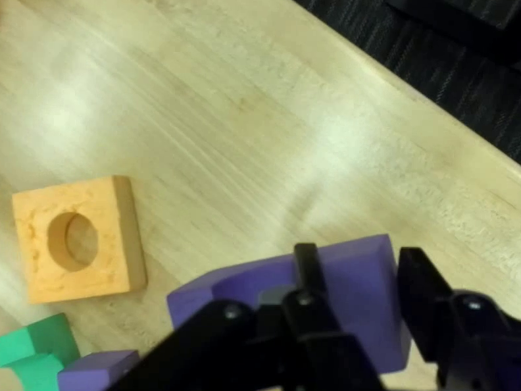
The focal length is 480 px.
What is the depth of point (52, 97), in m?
0.330
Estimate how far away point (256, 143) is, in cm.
30.1
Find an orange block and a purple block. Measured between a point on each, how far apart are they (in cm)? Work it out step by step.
Orange block: pixel (62, 279), depth: about 31.3 cm
Purple block: pixel (358, 260), depth: about 15.3 cm
Gap in the image plane: about 16.6 cm
Depth gap = 31.3 - 15.3 = 16.0 cm
Total distance = sqrt(gap in the image plane^2 + depth gap^2) = sqrt(16.6^2 + 16.0^2) = 23.1 cm
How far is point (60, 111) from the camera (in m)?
0.329
